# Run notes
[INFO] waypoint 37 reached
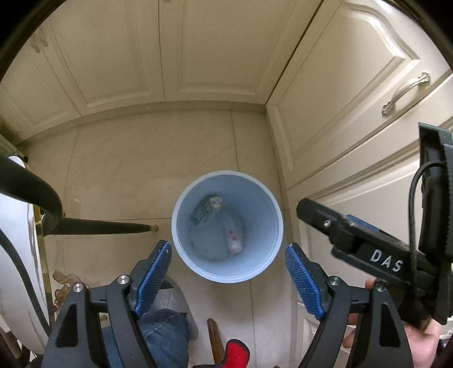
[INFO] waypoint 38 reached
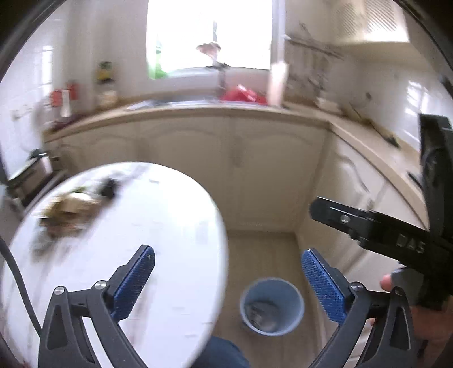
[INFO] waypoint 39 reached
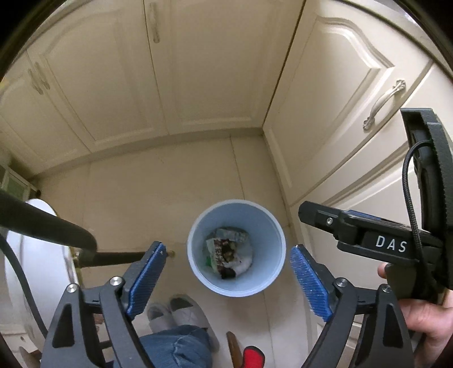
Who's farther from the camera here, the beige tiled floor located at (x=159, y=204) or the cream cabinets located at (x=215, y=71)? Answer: That's the beige tiled floor.
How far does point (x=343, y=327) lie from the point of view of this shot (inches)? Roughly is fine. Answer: Roughly 2 in.
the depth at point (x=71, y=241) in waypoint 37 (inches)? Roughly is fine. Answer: Somewhere near 22 in.
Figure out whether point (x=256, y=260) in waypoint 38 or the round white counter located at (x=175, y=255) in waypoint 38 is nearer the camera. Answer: Looks like the round white counter located at (x=175, y=255) in waypoint 38.
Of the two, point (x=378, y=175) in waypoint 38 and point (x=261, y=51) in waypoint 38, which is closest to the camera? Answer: Point (x=378, y=175) in waypoint 38, by the look of it.
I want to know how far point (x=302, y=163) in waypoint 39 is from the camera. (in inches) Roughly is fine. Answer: It's roughly 26 in from the lens.
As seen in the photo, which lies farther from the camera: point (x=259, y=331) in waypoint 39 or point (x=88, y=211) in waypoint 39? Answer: It's point (x=88, y=211) in waypoint 39.
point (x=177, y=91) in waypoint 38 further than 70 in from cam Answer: No
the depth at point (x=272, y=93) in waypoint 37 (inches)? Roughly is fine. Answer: The camera is 27 in from point (x=272, y=93) in waypoint 37.
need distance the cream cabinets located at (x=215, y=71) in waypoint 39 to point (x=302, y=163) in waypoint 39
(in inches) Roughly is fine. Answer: I'd say 19 in.
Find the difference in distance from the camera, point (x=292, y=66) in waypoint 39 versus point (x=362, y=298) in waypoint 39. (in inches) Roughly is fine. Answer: Close to 18 in.
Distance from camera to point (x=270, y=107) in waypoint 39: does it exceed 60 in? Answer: No
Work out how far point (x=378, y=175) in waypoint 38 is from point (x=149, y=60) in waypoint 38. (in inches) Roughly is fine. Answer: It's about 61 in.
